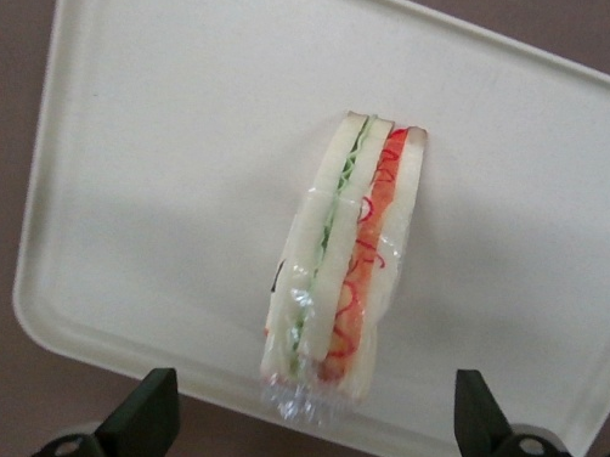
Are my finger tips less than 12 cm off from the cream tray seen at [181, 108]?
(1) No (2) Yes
1
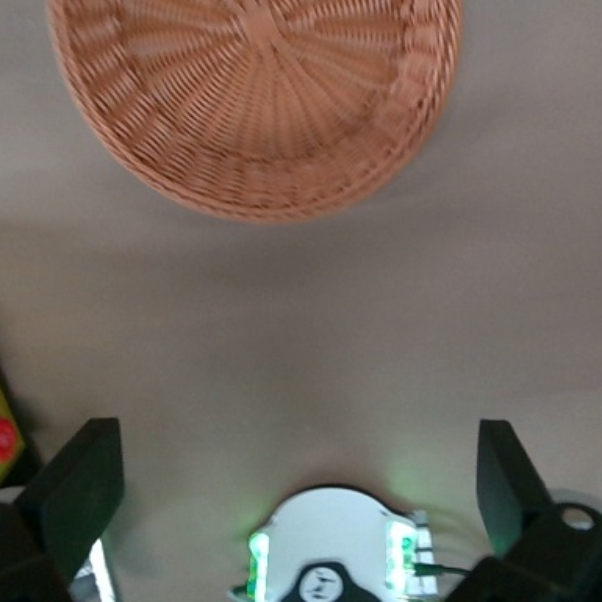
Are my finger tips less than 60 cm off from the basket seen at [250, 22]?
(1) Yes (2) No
1
